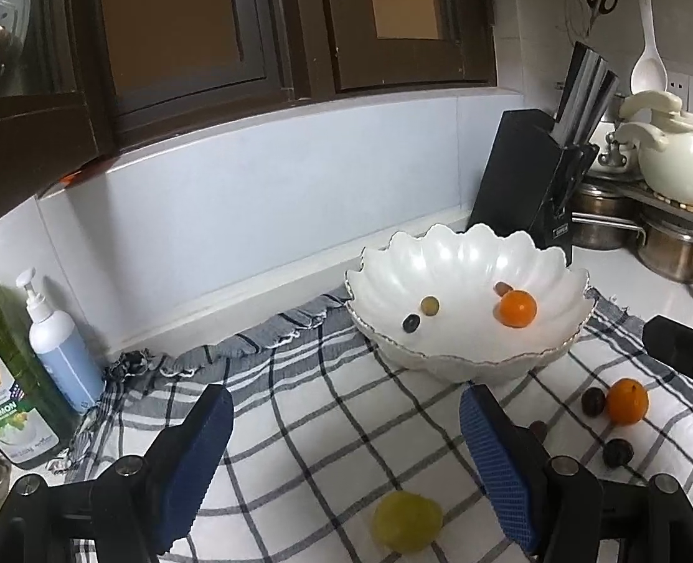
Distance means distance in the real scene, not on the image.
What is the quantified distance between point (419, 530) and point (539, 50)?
774 mm

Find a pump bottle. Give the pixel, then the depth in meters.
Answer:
[61, 347], 0.315 meters

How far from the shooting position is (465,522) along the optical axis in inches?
9.34

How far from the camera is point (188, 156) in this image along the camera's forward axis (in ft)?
1.262

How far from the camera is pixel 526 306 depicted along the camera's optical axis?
0.400 m

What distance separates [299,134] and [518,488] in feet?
1.460

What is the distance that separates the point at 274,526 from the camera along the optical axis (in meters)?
0.253

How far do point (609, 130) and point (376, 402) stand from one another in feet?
1.788

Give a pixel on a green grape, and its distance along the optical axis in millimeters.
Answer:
(407,521), 211 millimeters

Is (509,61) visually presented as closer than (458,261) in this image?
No

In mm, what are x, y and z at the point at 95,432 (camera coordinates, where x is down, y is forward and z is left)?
(164, 330, 276)

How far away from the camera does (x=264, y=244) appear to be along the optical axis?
479 millimetres

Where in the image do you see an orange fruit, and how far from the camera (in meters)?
(517, 307), 0.402 meters

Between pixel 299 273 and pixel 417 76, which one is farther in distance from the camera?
pixel 417 76

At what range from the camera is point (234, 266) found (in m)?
0.468

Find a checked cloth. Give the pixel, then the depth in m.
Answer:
[289,428], 0.343 m

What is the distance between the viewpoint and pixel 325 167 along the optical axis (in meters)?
0.477

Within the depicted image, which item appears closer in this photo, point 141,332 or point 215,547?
point 215,547

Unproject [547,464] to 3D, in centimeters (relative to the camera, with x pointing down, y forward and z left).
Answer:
(4.1, 7.1, -4.6)

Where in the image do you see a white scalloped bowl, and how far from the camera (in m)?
[550, 266], 0.440 m

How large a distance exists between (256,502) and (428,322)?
0.911 feet

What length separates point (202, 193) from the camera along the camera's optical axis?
1.343ft

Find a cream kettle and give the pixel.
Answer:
(681, 160)
